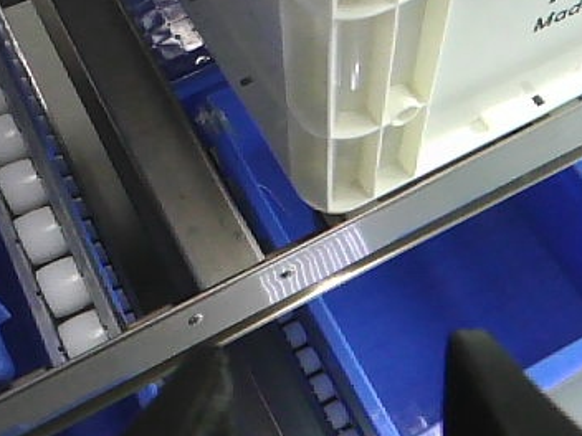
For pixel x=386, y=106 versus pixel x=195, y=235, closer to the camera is pixel x=386, y=106.
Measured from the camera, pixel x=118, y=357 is 42.9cm away.
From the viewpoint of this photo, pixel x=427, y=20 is 33.9cm away.
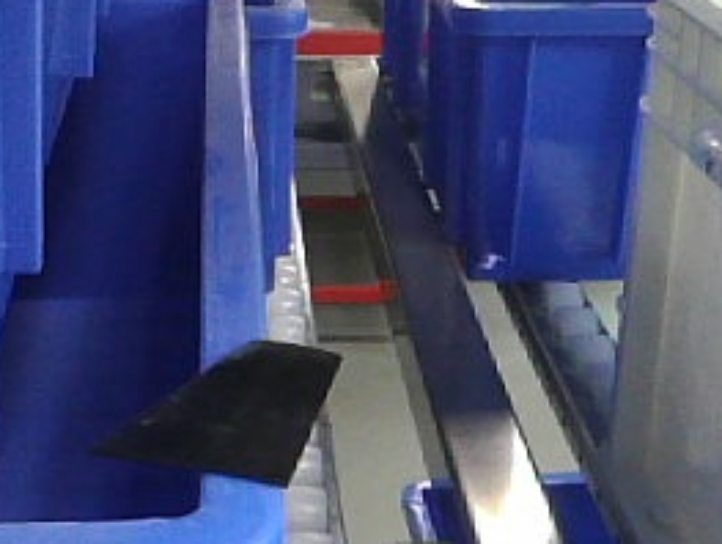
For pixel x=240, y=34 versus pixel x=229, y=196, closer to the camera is pixel x=229, y=196.
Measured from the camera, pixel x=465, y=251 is 80.8cm away.
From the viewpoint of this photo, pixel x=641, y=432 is 57.7cm away.
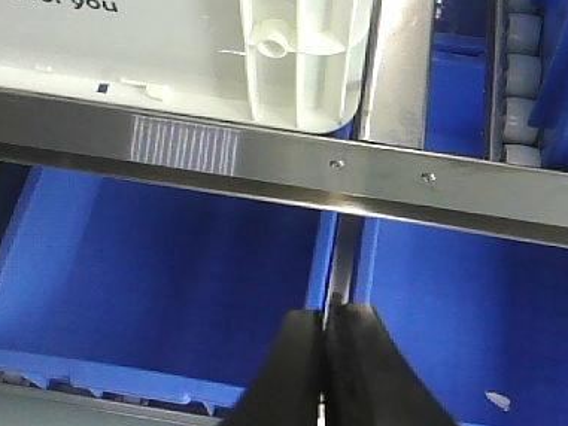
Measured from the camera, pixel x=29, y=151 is 40.3cm away.
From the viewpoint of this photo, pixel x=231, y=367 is 87.1cm away.
